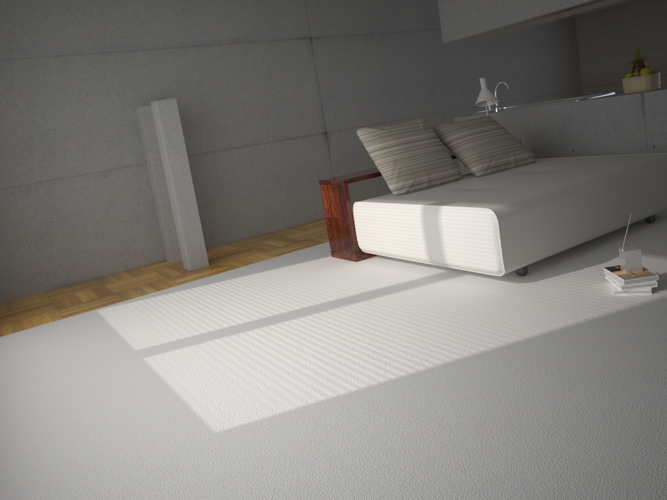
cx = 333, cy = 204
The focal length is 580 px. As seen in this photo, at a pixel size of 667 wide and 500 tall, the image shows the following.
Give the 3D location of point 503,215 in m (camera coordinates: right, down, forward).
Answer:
(1.06, 0.07, 3.59)

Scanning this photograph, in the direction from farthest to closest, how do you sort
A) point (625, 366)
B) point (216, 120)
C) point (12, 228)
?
1. point (216, 120)
2. point (12, 228)
3. point (625, 366)

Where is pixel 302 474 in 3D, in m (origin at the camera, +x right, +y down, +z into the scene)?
(-0.11, 0.96, 2.04)

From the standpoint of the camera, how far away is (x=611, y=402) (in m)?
2.17

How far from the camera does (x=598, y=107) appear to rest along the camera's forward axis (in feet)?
19.0

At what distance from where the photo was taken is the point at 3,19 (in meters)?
5.56

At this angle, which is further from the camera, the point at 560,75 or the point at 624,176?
the point at 560,75

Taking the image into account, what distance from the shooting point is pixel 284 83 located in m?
7.19

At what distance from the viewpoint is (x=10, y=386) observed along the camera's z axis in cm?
335

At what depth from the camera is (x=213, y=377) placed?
3.00m

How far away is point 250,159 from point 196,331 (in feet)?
11.4

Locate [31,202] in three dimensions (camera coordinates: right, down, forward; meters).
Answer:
(-3.01, -0.01, 5.74)

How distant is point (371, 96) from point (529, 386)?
5.96 meters

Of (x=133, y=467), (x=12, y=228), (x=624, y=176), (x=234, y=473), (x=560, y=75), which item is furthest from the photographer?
(x=560, y=75)

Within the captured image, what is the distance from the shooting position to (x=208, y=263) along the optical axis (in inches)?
226

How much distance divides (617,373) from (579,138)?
164 inches

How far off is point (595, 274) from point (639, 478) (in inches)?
81.1

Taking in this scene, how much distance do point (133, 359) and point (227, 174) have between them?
360 centimetres

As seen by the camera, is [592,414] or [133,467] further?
[133,467]

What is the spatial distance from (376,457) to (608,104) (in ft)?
15.8

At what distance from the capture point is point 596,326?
2861 millimetres

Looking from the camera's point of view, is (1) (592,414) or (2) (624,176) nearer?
(1) (592,414)

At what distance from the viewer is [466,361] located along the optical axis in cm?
272
